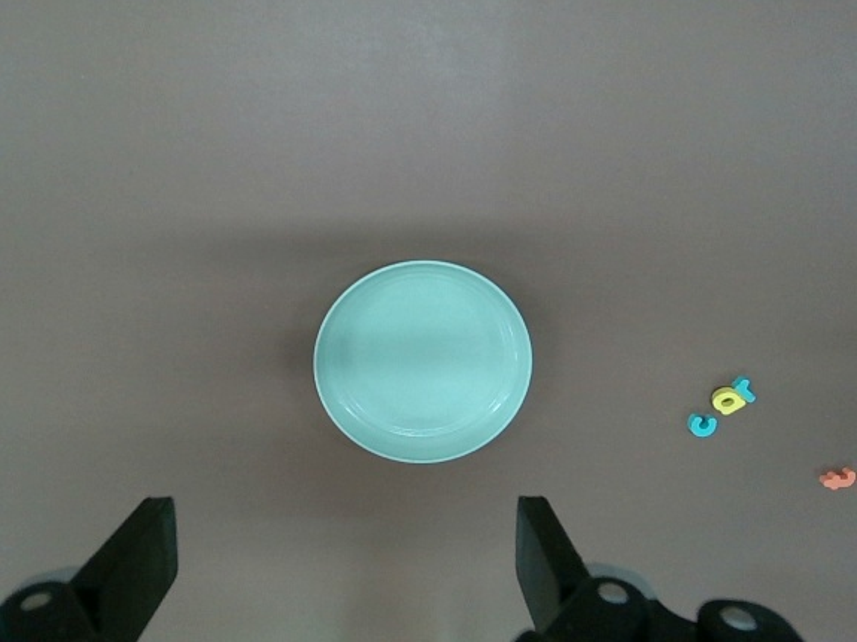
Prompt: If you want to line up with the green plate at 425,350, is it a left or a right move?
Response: right

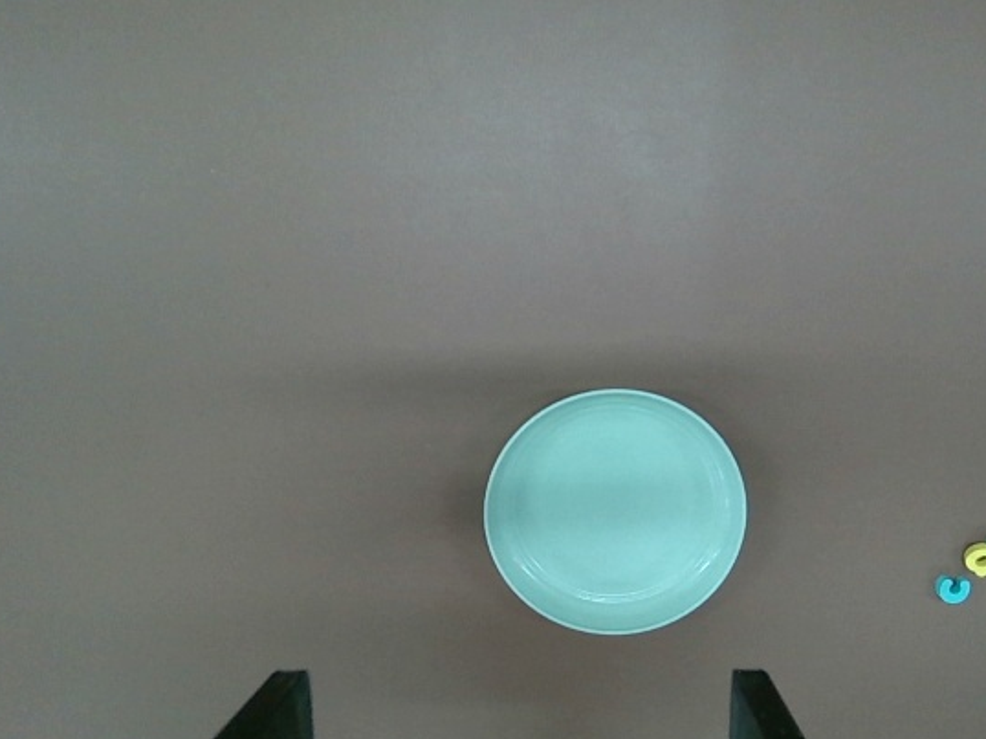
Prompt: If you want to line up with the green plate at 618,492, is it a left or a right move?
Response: right

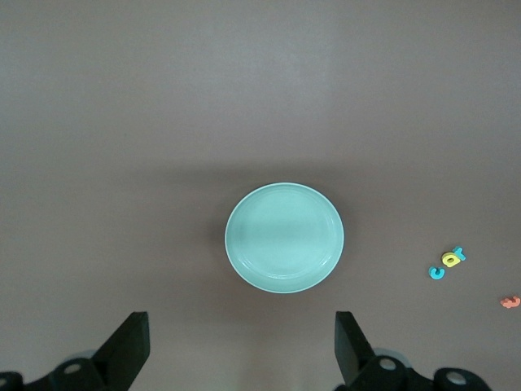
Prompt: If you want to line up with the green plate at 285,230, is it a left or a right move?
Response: right

